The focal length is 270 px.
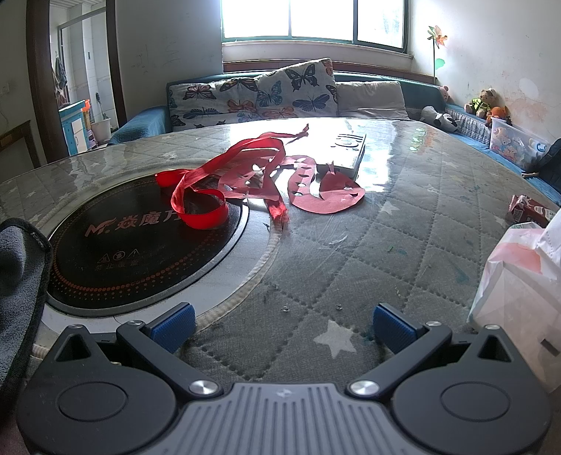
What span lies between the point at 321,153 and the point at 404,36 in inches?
118.81

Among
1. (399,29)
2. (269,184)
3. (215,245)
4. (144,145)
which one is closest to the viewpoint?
(215,245)

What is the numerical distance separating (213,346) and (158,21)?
2.036 metres

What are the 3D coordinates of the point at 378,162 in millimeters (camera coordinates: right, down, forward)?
(132, -89, 347)

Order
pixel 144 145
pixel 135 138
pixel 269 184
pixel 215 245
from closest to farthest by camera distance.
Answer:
pixel 215 245 < pixel 269 184 < pixel 144 145 < pixel 135 138

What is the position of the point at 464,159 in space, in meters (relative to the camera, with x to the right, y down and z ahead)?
(0.323, -0.124, 0.395)

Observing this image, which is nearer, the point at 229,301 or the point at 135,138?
the point at 229,301

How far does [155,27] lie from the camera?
4.372 feet

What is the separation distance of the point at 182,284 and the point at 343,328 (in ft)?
0.348

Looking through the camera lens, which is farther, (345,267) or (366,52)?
(366,52)

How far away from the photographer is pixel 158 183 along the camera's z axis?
0.301m

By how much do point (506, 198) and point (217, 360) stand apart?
1.291 ft

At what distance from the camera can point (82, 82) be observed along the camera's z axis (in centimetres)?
217.7

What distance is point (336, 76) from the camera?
173.0 cm

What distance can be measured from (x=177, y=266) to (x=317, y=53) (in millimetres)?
2665

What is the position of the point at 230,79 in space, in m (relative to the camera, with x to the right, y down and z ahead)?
(-0.312, -0.923, 1.512)

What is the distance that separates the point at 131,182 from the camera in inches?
12.33

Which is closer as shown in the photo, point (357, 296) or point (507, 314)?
point (507, 314)

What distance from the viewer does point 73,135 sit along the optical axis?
1.144 meters

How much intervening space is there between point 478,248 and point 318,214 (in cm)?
15.2

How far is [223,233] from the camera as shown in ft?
0.711

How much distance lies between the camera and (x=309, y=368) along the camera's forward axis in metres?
0.122

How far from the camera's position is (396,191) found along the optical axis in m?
0.277
